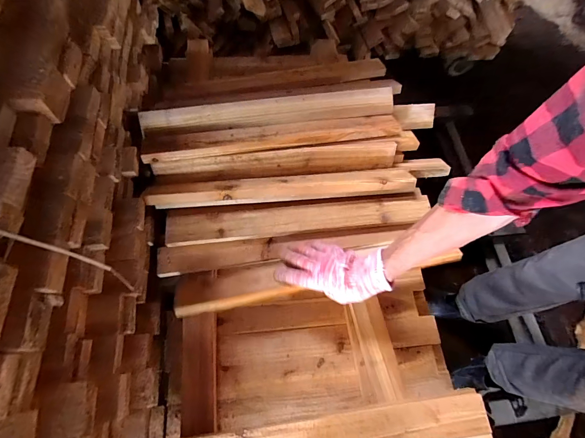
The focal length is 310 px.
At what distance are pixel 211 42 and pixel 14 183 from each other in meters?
0.906

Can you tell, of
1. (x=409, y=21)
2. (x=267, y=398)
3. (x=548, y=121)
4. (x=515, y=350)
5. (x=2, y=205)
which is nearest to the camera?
(x=2, y=205)

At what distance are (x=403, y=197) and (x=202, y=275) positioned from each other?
41.6 centimetres

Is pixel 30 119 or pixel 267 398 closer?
pixel 30 119

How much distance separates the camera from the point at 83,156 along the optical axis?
0.365 metres

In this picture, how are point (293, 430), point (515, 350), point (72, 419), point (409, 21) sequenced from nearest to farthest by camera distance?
point (72, 419)
point (293, 430)
point (515, 350)
point (409, 21)

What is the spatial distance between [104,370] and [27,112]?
0.320 metres

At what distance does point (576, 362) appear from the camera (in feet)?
1.922

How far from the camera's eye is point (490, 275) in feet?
2.439

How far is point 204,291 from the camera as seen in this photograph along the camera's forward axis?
1.744 ft

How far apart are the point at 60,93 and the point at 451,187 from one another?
464mm

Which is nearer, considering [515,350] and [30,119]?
[30,119]

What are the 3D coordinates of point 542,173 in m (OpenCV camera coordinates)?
(0.244, -0.044, 0.300)

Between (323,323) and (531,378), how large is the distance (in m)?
0.496

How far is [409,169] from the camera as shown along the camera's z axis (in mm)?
641

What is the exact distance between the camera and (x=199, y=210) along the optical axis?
1.897ft

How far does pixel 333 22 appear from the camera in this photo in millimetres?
1012

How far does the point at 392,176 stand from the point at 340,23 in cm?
70.3

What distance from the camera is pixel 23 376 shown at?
28.1 centimetres

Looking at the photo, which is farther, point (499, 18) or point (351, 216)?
point (499, 18)

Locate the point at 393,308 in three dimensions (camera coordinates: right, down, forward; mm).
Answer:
(200, 177, 607)

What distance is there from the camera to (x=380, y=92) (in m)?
0.641

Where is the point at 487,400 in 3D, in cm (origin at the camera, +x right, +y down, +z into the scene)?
(48.1, 44.9, 75.9)
